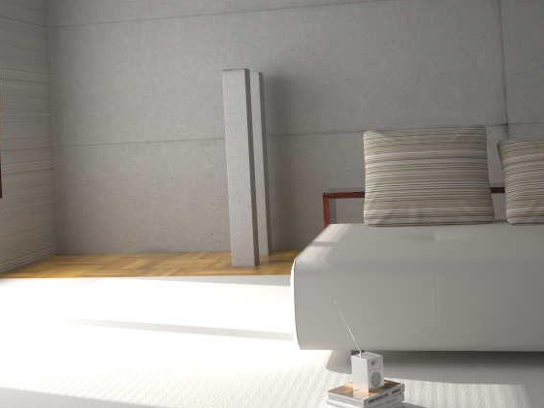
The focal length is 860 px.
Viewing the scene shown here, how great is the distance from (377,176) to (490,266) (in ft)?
5.06

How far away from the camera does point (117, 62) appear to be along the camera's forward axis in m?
8.44

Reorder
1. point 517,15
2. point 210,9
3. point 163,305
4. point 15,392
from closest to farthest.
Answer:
point 15,392 → point 163,305 → point 517,15 → point 210,9

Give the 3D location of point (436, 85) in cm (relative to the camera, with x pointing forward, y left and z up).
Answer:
(789, -152, 109)

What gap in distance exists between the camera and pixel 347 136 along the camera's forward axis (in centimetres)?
808

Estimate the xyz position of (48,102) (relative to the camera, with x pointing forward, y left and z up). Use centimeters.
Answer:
(857, 226, 103)

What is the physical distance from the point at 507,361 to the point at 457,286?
0.47 meters

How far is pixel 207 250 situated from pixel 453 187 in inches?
143

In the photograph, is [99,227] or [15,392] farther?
[99,227]

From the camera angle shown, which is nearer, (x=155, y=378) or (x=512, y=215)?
(x=155, y=378)

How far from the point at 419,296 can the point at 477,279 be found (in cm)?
28

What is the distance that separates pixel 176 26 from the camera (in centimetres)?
830

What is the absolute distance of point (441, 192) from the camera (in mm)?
5321

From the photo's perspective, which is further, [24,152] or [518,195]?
[24,152]

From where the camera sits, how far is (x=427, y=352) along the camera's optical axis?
14.6ft

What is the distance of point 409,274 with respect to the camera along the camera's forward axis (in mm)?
4113

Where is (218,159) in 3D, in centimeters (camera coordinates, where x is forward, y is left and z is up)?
(834, 52, 44)

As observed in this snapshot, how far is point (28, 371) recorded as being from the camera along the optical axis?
4423mm

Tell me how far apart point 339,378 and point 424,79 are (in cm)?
443

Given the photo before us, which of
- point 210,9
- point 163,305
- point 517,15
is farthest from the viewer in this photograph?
point 210,9

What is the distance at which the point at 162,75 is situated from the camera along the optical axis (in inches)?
329

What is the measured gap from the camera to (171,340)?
493cm

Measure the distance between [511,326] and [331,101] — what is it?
434 centimetres
